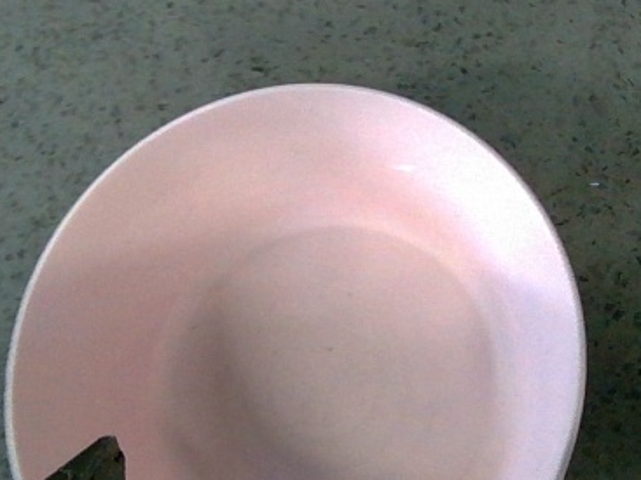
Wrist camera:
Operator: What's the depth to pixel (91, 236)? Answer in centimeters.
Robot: 16.2 cm
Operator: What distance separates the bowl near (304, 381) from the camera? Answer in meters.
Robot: 0.173 m
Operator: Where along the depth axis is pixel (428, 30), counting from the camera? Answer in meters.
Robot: 0.204 m
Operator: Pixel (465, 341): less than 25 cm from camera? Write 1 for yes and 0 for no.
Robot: 1
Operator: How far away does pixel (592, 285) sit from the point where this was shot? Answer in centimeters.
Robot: 16.9 cm
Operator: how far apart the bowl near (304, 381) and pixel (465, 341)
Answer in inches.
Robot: 1.6 in
